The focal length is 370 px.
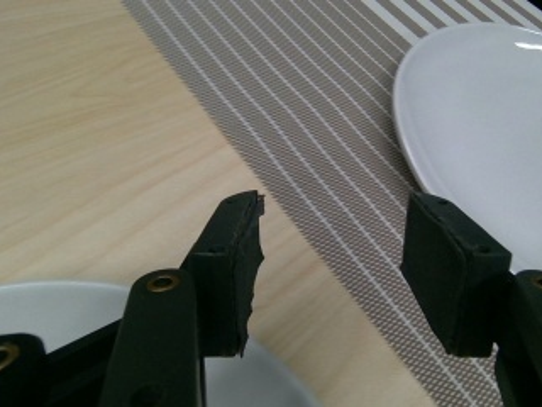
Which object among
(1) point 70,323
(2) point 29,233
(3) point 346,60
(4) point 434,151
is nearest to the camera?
(1) point 70,323

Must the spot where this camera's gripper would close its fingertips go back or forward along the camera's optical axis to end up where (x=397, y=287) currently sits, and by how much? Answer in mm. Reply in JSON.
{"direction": "forward", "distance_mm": 47}

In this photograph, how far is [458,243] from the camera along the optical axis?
2.71 inches

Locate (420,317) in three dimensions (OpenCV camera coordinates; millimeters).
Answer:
(65, 49, 153)

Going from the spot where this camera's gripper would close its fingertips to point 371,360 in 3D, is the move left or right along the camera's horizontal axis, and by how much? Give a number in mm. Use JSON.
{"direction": "right", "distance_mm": 21}

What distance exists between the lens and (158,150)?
0.595 ft

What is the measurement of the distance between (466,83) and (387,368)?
19.1cm

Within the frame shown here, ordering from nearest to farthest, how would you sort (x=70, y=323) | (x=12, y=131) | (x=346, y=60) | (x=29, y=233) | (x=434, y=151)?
(x=70, y=323) → (x=29, y=233) → (x=12, y=131) → (x=434, y=151) → (x=346, y=60)

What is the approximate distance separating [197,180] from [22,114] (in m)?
0.089

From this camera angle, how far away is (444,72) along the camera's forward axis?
0.236 meters

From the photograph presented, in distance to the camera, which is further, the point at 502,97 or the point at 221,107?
the point at 502,97

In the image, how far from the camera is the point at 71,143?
7.03 inches

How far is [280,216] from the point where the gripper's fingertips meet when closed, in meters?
0.061

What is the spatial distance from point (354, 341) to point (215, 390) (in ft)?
0.190

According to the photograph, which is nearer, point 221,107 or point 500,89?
point 221,107

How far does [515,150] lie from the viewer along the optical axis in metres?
0.208

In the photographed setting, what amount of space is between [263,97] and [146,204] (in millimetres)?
87

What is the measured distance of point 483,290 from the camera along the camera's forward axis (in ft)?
0.217

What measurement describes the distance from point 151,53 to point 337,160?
12.1 centimetres

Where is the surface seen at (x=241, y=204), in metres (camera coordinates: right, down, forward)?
(-0.007, 0.000, 0.094)

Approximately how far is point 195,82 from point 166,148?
47 mm

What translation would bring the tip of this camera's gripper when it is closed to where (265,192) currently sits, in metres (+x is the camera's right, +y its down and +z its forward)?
(-0.022, -0.013, 0.064)

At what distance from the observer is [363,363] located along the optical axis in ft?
0.467

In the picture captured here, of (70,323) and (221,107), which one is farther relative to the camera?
(221,107)

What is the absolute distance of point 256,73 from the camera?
214 mm

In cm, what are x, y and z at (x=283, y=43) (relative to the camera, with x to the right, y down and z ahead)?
(0.8, -10.0, 23.0)

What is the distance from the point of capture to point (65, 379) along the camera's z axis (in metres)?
0.065
